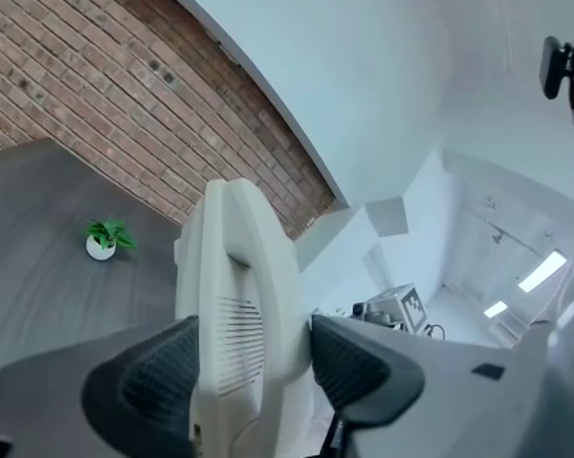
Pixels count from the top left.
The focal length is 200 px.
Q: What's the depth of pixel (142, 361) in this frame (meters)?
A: 0.045 m
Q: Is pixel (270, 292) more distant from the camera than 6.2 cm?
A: yes
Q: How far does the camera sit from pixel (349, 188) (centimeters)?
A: 107.8 cm
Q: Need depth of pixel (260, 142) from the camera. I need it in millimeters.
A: 832 mm
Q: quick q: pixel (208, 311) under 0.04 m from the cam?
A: no
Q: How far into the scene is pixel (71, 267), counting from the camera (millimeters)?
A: 232 mm
